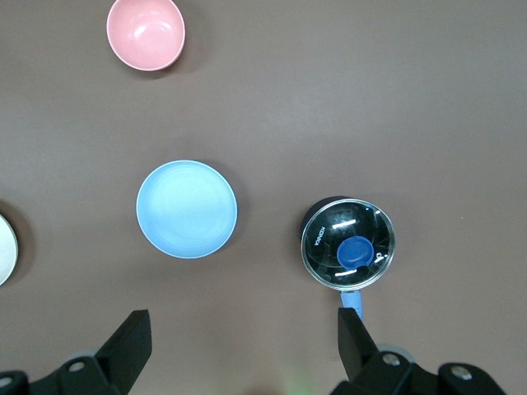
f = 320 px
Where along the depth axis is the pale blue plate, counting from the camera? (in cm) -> 65.4 cm
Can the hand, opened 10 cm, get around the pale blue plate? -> No
